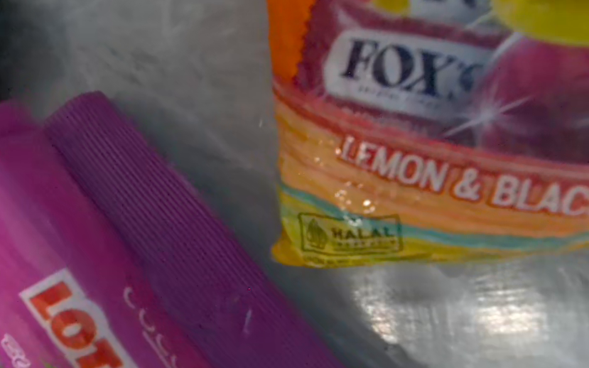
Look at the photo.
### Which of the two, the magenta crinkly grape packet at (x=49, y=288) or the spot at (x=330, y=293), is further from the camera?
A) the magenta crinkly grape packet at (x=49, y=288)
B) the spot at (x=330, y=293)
B

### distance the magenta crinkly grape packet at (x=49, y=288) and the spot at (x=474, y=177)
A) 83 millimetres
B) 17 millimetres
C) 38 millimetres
A

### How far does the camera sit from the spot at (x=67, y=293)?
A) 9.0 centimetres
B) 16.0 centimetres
A

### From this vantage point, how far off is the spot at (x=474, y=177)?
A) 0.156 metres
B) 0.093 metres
B

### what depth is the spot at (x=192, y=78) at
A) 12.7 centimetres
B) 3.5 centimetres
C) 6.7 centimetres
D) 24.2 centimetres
A

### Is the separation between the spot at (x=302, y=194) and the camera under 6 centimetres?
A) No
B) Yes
A

